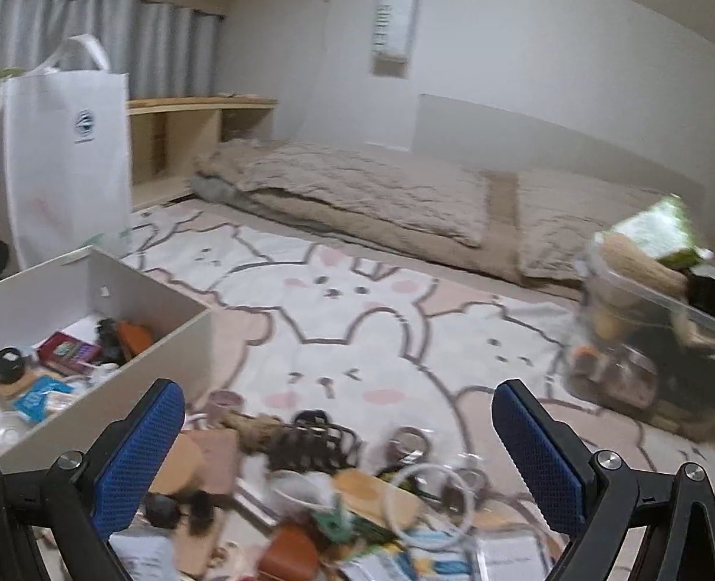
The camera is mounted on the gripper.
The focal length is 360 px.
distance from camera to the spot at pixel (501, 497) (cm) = 31.9
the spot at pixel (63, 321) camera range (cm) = 41.4
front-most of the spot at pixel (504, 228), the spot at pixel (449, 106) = spot at pixel (504, 228)
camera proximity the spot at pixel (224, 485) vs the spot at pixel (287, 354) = spot at pixel (224, 485)
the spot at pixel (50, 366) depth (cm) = 34.0
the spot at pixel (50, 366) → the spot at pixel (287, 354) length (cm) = 33.7
